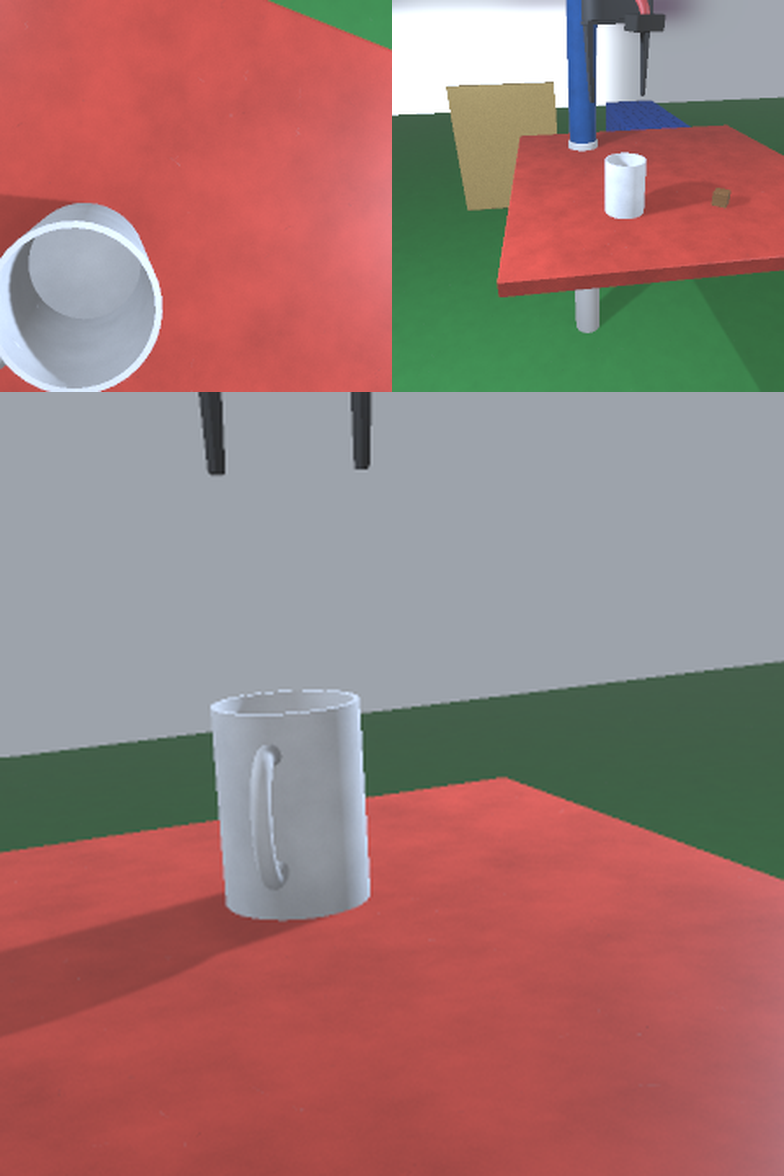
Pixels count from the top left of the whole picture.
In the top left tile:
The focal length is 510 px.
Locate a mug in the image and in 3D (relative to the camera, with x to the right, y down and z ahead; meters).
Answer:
(71, 305), at (-0.080, 0.070, 0.319)

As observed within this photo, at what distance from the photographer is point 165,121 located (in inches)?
12.86

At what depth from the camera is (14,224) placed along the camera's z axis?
0.314 m

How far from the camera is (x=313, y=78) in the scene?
0.341 m

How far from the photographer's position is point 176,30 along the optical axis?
0.324m

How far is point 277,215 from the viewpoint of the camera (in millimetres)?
343

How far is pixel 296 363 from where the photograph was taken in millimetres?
351

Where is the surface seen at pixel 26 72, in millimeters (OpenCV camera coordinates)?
(-106, -78, 310)

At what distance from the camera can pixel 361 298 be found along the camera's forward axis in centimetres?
35.5

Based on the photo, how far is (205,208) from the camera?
0.334 m
